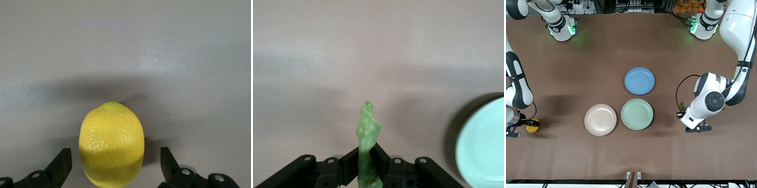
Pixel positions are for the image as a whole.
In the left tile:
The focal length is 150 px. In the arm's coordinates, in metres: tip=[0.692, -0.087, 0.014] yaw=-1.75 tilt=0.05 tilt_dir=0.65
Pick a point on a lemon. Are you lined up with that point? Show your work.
Lemon: at (111, 141)
Where the gripper would land: (116, 149)
Gap right in the picture: about -0.001 m
Gap up in the picture: about 0.025 m
Picture right, in the arm's axes = (cos(yaw), sin(yaw)) = (cos(-1.75), sin(-1.75)) = (-0.178, -0.984)
Picture up, in the arm's axes = (-sin(yaw), cos(yaw)) = (0.984, -0.178)
Move = gap right * picture right + gap up * picture up = -0.001 * (-0.178, -0.984) + 0.025 * (0.984, -0.178) = (0.025, -0.003) m
New position = tip + move = (0.692, -0.087) + (0.025, -0.003) = (0.717, -0.090) m
Length of the move = sqrt(0.025^2 + (-0.003)^2) = 0.025 m
Lined up (within 0.02 m)? 0.025 >= 0.02, so no
